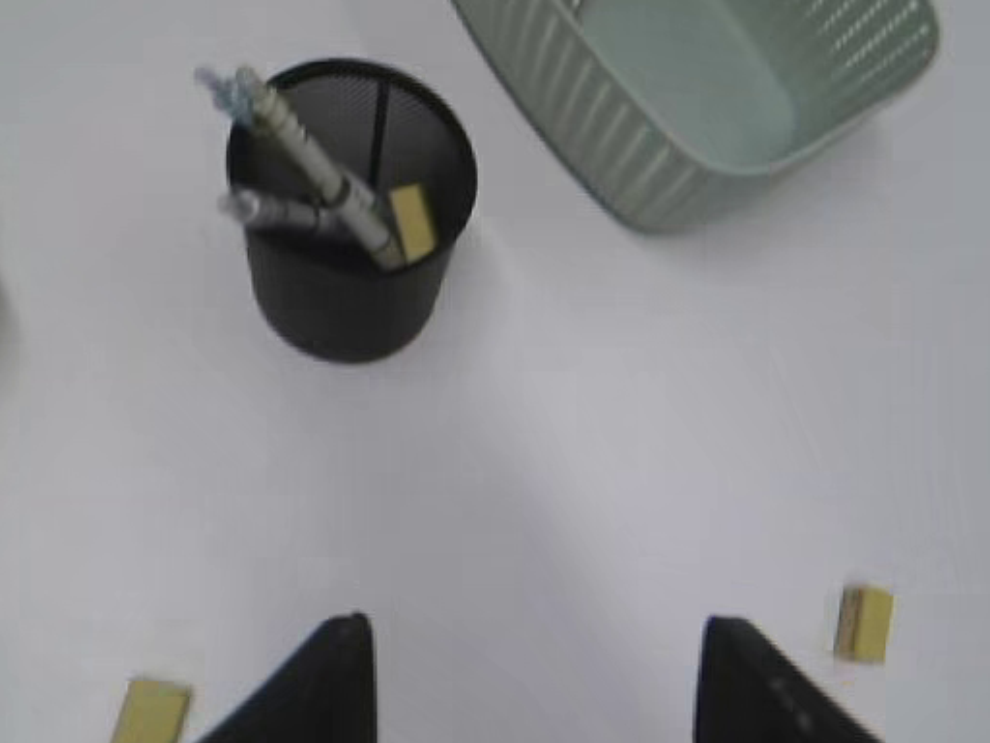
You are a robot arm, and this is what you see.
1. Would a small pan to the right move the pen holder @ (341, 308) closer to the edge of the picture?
yes
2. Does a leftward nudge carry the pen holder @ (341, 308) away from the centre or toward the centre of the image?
away from the centre
